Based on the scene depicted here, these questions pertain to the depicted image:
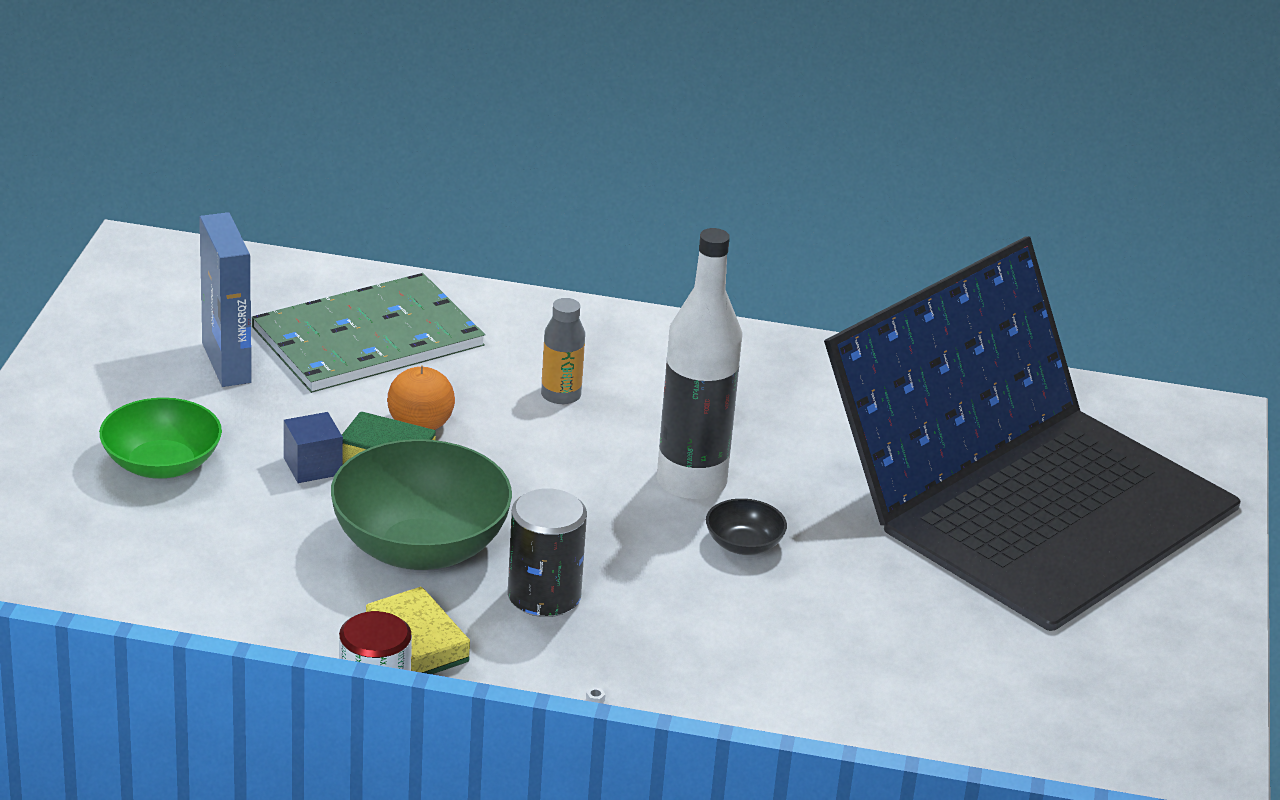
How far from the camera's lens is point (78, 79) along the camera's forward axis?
5.078 meters

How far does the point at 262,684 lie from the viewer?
2.438m

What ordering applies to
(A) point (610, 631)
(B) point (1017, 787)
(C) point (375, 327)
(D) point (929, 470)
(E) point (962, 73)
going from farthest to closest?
(E) point (962, 73) → (C) point (375, 327) → (D) point (929, 470) → (A) point (610, 631) → (B) point (1017, 787)

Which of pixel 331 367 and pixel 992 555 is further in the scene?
pixel 331 367

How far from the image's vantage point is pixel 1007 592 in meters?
2.875

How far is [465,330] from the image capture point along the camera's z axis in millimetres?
3211

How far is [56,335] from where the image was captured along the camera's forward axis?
3173 millimetres

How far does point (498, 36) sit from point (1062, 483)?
2523 mm

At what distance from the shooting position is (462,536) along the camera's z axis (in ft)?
9.523

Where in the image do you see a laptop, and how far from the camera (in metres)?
(1006, 447), 3.085 metres

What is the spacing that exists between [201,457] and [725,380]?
1.800ft

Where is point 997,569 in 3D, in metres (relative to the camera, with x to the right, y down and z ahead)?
(0.367, 0.174, 2.906)

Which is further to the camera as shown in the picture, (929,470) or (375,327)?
(375,327)

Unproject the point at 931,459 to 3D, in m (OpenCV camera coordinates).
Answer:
(0.310, 0.063, 3.008)

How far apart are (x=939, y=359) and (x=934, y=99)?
2.283 meters

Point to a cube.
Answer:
[312,447]

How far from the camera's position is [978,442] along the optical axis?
120.30 inches

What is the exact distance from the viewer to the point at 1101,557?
9.631ft

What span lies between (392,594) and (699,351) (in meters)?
0.398
